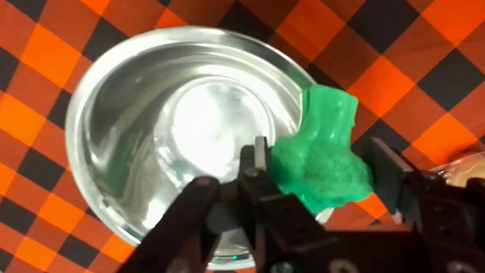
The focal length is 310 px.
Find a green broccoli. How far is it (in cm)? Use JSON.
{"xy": [321, 163], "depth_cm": 13.7}
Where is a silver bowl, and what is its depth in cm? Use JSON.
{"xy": [109, 133], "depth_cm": 23.4}
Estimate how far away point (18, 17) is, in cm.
25.7
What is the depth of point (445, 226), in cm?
9.0
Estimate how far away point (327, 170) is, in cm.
13.6
